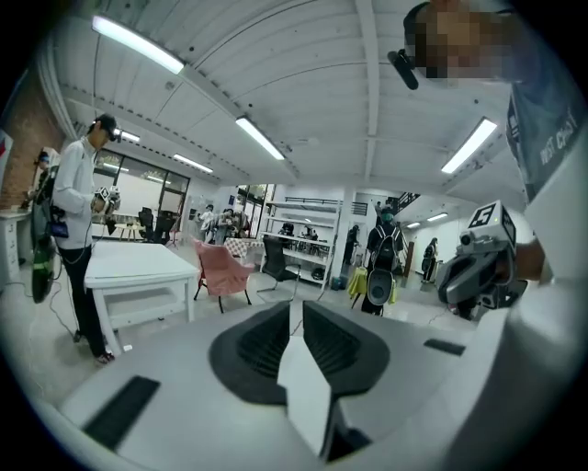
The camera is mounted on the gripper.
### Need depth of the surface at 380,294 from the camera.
The surface at 380,294 sits about 149.1 centimetres away.

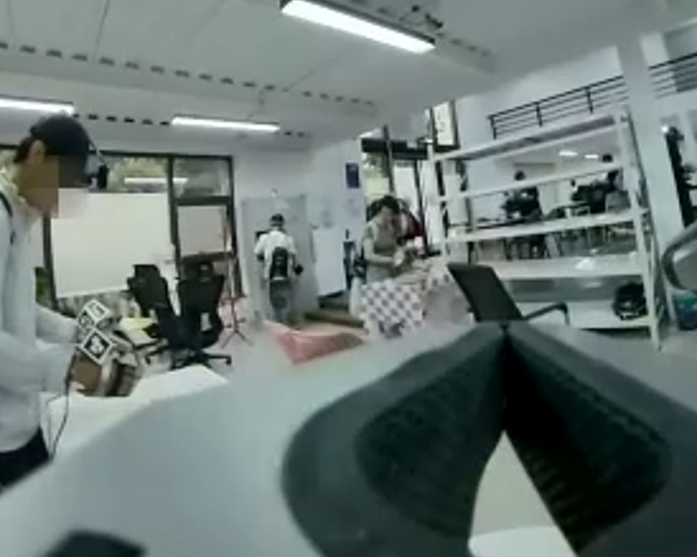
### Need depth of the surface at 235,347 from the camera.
The surface at 235,347 sits about 417.3 centimetres away.

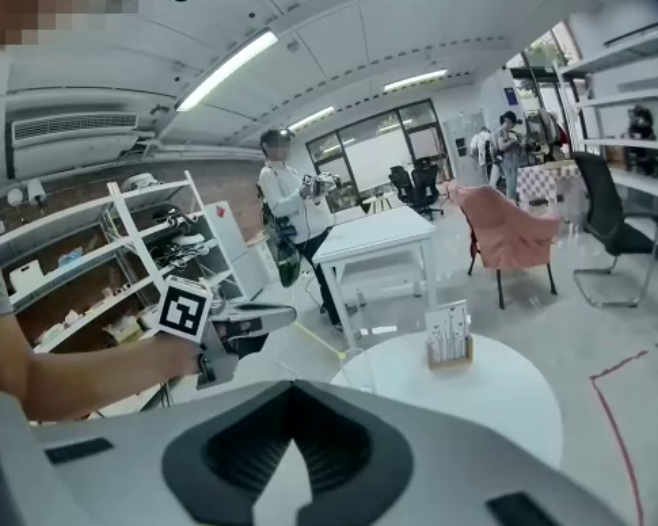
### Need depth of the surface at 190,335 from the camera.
The surface at 190,335 sits about 19.4 centimetres away.

